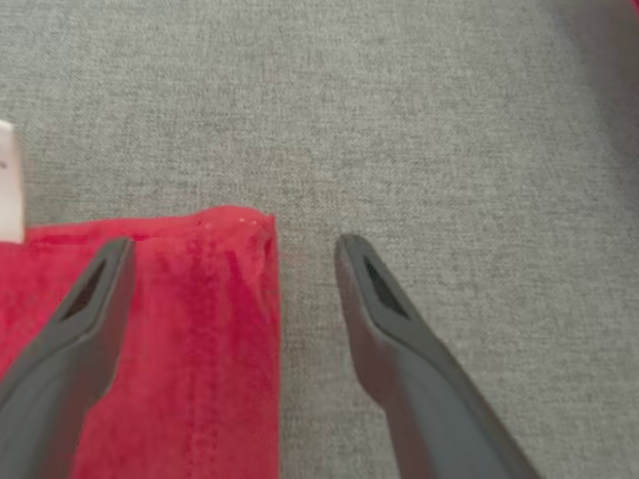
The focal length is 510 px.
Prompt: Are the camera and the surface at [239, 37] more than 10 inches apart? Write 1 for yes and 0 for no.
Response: 0

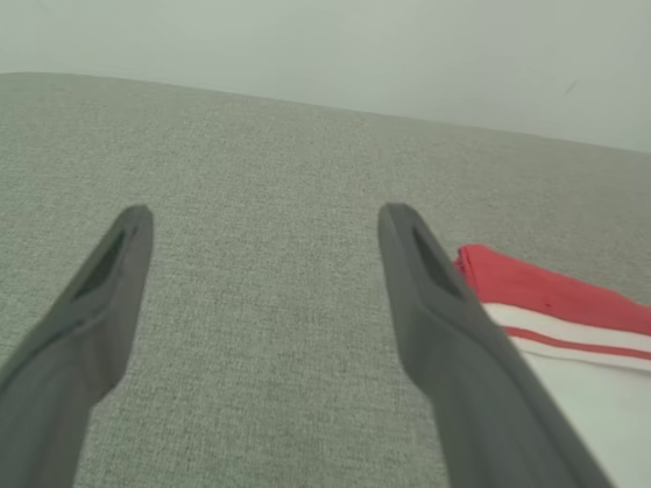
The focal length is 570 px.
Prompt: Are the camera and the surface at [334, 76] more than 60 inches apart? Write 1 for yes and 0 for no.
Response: 0

